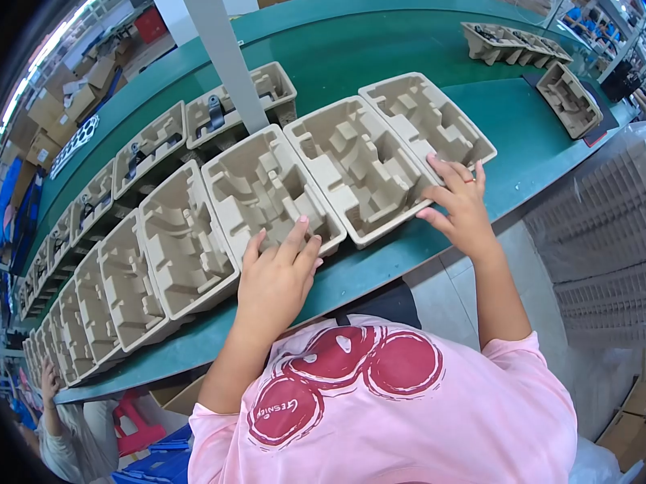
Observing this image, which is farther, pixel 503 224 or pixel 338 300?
pixel 503 224

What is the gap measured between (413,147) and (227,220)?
287 millimetres

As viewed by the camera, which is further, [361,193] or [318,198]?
[361,193]

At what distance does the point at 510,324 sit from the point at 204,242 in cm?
50.0

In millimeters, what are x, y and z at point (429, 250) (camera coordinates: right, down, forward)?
(185, 14, 403)

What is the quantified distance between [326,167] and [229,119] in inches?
8.58

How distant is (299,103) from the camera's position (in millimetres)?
682

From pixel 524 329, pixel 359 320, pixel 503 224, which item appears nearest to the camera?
pixel 524 329

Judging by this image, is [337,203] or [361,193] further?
[361,193]

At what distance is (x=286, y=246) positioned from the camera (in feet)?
0.912

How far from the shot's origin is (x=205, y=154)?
19.59 inches

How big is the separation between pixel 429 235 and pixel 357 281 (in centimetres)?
15.3

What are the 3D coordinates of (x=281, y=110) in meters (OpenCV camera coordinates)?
(-0.084, -0.250, 0.422)

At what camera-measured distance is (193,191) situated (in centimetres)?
36.2

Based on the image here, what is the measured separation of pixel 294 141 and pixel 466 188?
10.12 inches

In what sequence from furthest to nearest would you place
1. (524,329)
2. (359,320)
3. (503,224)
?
(503,224)
(359,320)
(524,329)

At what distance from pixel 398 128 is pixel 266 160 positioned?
22.0 cm

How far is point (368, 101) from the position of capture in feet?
1.173

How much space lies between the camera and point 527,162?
0.419m

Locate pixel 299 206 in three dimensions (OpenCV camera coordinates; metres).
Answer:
(-0.035, -0.051, 0.359)

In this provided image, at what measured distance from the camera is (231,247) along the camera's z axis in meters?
0.317

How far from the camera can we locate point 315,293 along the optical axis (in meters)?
0.401

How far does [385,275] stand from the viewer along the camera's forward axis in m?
0.396
